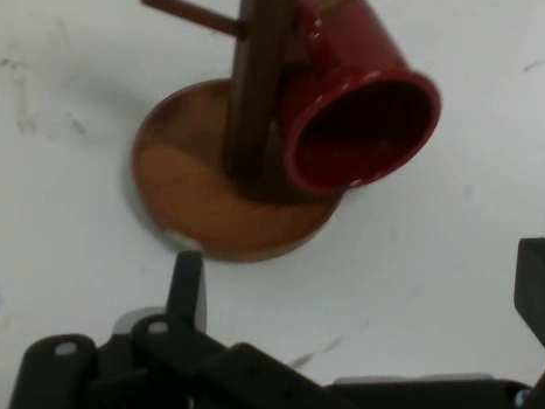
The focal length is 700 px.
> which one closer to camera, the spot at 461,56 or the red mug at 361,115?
the red mug at 361,115
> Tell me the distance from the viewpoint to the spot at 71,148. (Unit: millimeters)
483 mm
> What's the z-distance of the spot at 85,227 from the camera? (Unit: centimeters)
45.2 cm
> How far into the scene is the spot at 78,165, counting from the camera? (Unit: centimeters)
47.6 cm
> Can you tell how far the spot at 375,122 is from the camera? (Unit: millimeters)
456 mm
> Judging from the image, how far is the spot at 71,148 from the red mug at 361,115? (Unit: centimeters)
19.9 cm
